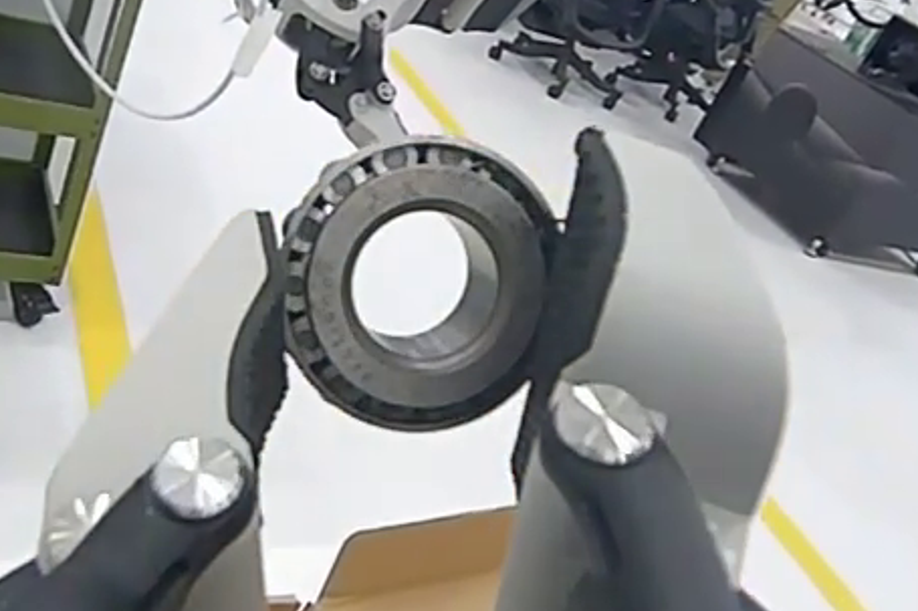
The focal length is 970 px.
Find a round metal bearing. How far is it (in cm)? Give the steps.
Location: (430, 378)
Opposite edges: (420, 140), (420, 428)
Span in the image = 428 - 140 = 288 px
Actual span ≈ 3.7 cm
Distance from the camera = focal length × actual span / span in the image = 970 × 3.7 / 288 = 12.5 cm
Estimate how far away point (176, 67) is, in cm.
278.6
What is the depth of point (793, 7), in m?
3.954
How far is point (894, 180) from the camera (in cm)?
327.4
